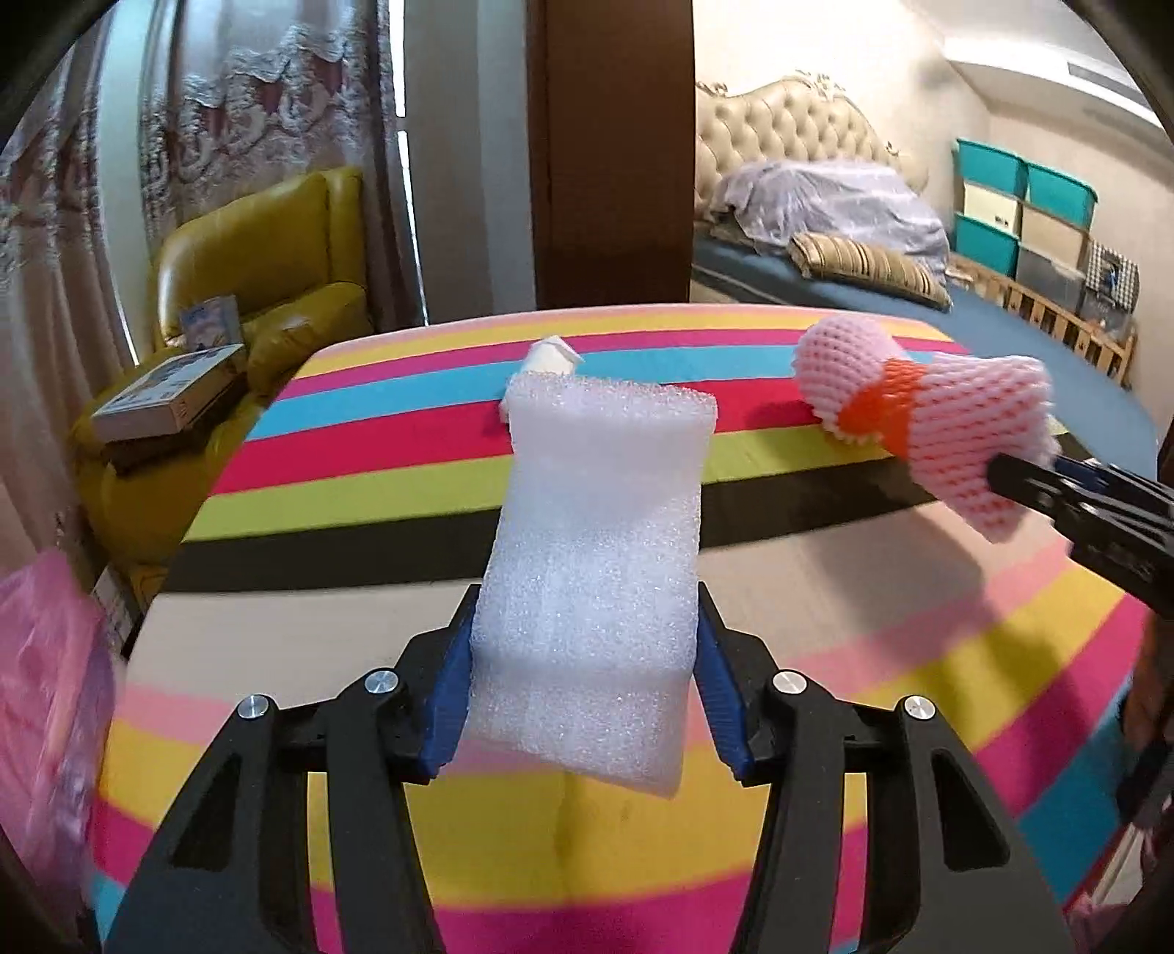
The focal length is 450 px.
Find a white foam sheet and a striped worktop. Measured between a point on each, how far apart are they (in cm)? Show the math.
White foam sheet: pixel (595, 588), depth ≈ 10.1 cm
Striped worktop: pixel (854, 825), depth ≈ 9.4 cm
Difference in the image plane ≈ 11.9 cm
Depth difference = 10.1 - 9.4 = 0.7 cm
Straight-line distance = √(difference in the image plane² + depth difference²) = √(11.9² + 0.7²) = 11.9 cm
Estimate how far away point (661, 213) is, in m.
0.64
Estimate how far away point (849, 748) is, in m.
0.06
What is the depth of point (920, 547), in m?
0.18
